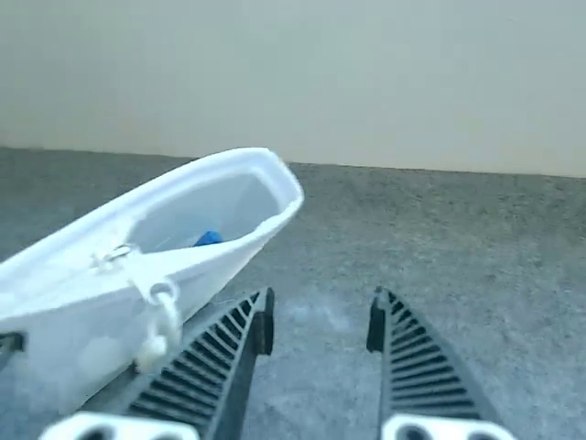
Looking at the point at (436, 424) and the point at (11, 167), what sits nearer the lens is the point at (436, 424).
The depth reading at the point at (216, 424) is 3.1 in.
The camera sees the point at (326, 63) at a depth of 16.2 in.
